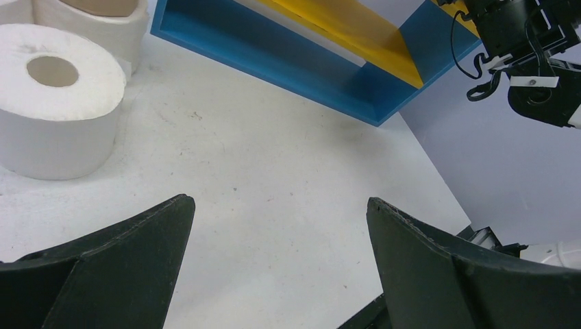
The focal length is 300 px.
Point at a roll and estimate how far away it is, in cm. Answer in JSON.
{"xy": [61, 73], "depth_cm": 26.8}
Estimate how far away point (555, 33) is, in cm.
30.1
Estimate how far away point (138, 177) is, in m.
0.352
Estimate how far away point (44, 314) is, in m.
0.061
